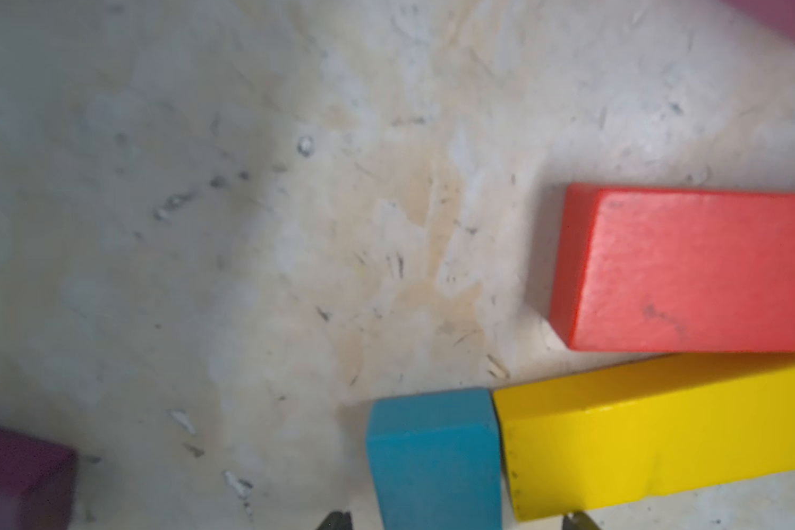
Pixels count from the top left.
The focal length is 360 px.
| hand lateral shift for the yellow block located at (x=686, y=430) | 53 mm to the right |
